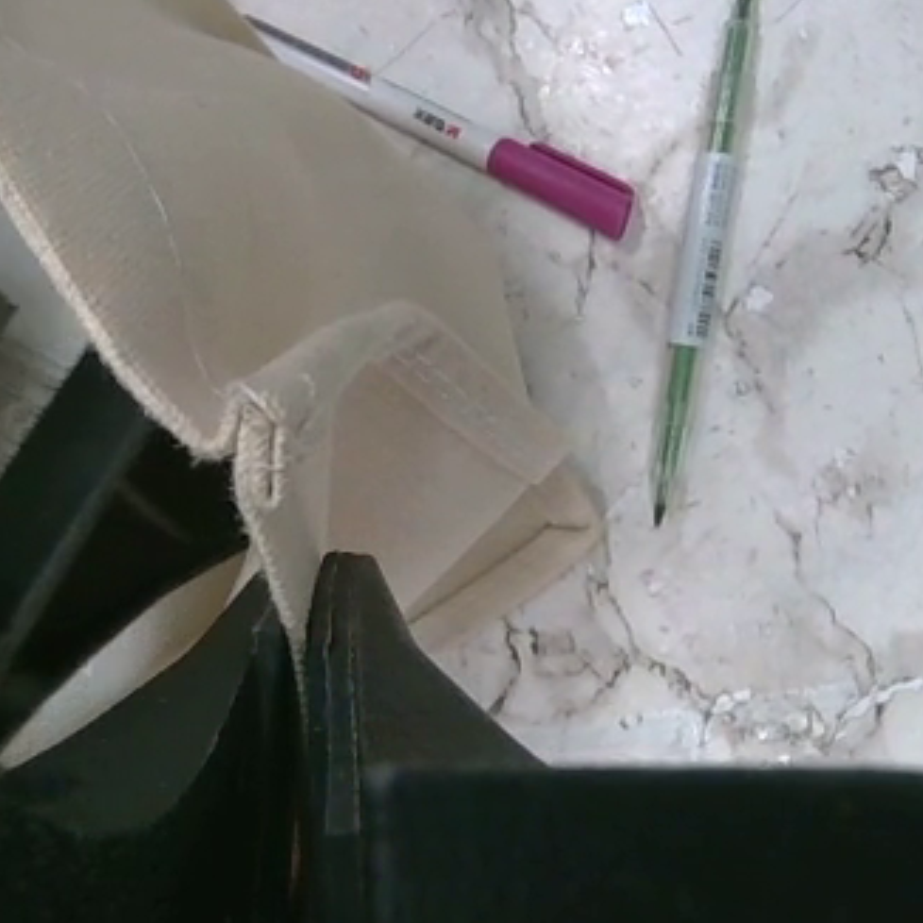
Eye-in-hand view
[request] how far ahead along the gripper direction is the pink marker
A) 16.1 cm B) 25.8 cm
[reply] A
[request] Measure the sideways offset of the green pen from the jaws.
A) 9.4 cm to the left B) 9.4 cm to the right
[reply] B
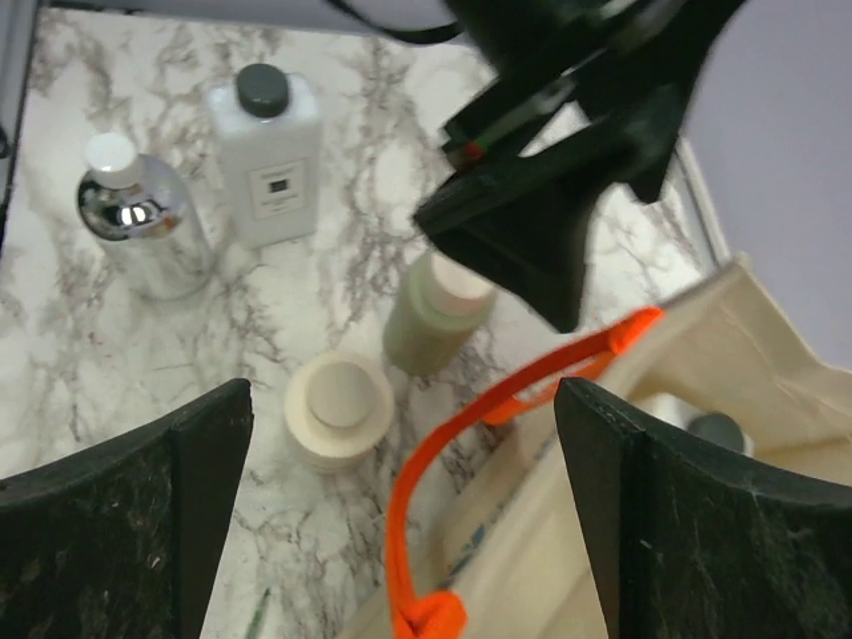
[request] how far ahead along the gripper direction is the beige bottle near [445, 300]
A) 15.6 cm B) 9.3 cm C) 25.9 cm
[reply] A
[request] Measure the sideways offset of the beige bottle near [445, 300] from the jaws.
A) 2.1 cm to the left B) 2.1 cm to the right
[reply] B
